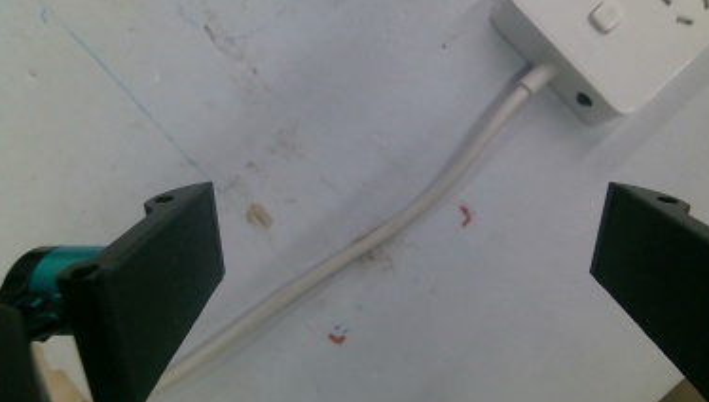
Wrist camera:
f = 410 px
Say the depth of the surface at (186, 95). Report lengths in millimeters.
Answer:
~230 mm.
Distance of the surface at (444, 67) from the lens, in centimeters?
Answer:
~22.1 cm.
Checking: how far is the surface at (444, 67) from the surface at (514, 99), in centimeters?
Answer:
~4.2 cm.
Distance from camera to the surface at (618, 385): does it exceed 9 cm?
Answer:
Yes.
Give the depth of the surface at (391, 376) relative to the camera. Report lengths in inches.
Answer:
~8.8 in.
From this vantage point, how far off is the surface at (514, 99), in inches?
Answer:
~8.2 in.
